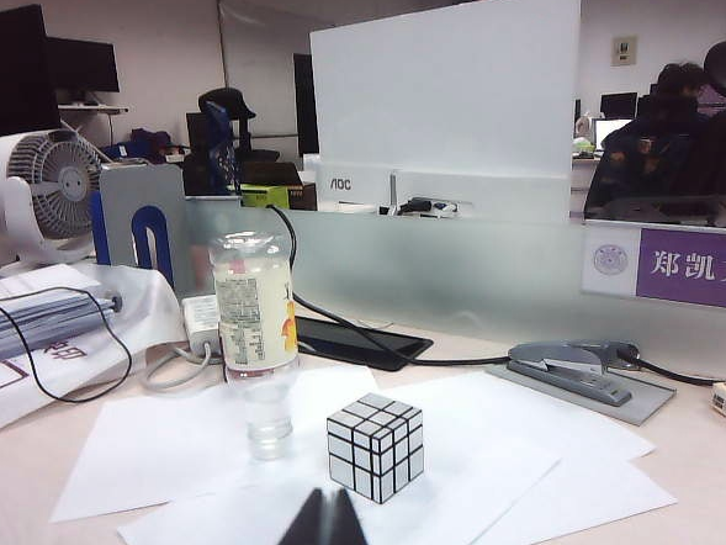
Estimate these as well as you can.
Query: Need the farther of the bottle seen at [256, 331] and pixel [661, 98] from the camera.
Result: pixel [661, 98]
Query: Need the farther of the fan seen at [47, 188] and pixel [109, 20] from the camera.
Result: pixel [109, 20]
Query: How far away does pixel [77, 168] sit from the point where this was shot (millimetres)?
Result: approx. 1059 millimetres
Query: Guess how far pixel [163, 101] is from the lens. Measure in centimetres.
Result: approx. 455.4 centimetres
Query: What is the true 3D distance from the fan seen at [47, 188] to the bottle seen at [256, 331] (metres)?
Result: approx. 0.735 metres
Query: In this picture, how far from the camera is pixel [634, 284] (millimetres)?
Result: approx. 631 millimetres
